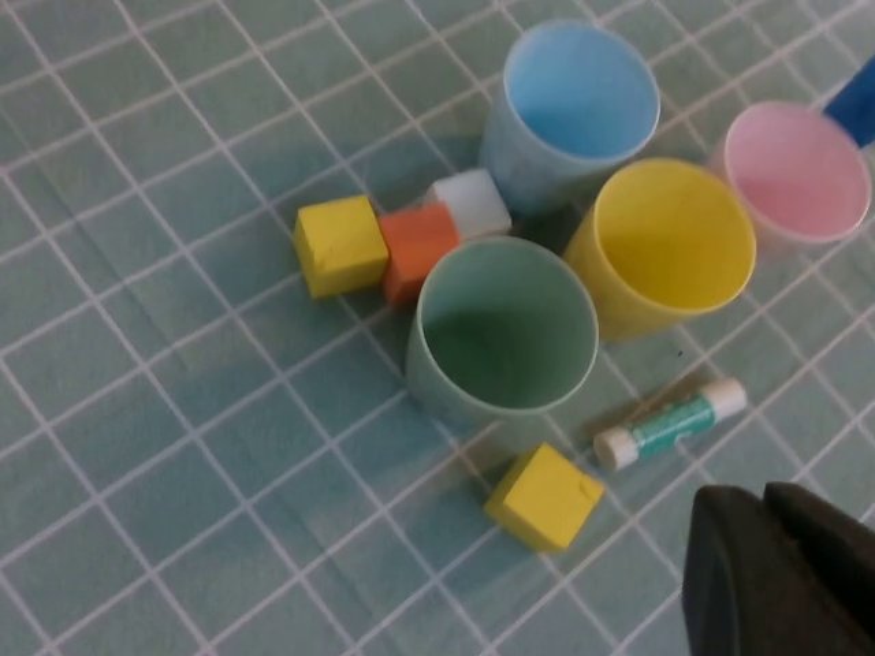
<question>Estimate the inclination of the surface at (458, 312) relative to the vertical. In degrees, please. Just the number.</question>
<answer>12</answer>
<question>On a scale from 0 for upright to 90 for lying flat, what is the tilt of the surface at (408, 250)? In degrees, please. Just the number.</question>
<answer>88</answer>
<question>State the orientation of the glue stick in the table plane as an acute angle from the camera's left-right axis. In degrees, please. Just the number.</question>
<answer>26</answer>
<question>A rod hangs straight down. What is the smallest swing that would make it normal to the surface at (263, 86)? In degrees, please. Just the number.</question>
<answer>0</answer>
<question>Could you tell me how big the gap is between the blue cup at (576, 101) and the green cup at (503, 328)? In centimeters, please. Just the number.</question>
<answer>5.0</answer>
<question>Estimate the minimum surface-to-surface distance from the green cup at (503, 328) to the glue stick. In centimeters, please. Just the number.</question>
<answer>3.8</answer>
